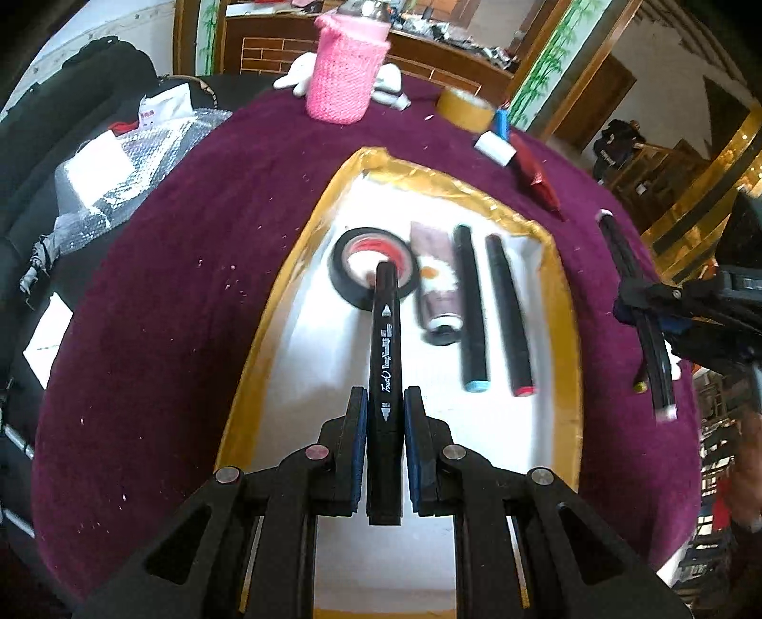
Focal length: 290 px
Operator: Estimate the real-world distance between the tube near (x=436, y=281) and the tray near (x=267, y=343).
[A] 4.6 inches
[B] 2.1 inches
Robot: A
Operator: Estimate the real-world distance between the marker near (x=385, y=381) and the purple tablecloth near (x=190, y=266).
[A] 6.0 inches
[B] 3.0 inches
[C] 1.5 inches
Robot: A
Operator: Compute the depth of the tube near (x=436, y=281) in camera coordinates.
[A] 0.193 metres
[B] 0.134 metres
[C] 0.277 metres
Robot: A
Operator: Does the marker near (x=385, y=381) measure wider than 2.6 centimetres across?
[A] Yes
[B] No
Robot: B
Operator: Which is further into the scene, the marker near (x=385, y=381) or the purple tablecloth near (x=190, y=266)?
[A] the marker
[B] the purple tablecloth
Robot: B
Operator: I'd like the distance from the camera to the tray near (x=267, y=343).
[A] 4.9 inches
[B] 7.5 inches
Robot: A
